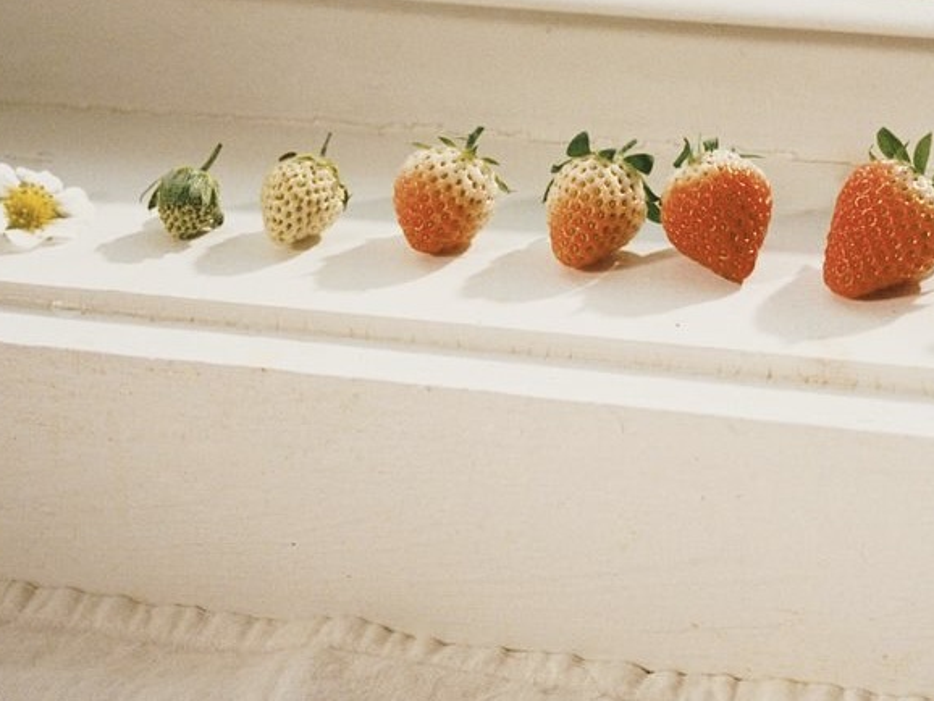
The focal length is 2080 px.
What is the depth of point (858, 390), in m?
0.395
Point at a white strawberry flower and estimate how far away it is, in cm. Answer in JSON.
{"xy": [28, 205], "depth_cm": 44.0}
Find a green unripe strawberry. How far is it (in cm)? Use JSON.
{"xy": [188, 199], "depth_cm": 43.2}
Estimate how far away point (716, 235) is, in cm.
41.3
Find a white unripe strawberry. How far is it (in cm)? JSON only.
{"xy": [597, 202], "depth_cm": 41.5}
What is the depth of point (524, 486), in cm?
40.6
